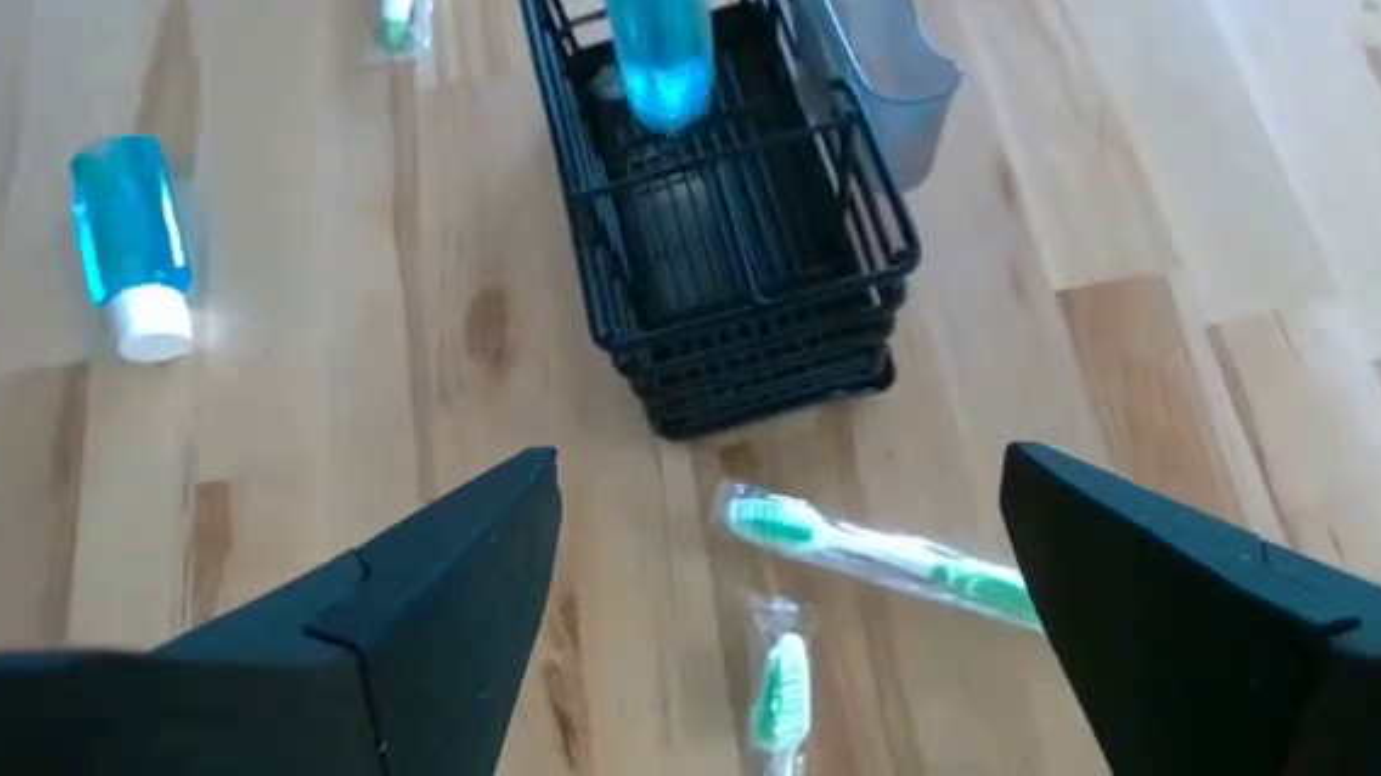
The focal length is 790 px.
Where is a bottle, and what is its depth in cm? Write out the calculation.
Location: (125, 195)
Endpoints: (80, 262), (180, 240)
Apparent span = √((180 − 80)² + (262 − 240)²) = 102 px
Actual span ≈ 3.6 cm
Distance from the camera = focal length × actual span ÷ apparent span = 790 × 3.6 ÷ 102 = 27.9 cm
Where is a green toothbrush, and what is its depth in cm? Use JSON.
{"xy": [771, 521], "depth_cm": 23.9}
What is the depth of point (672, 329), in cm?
18.1
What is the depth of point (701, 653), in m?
0.24
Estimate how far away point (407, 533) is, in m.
0.08
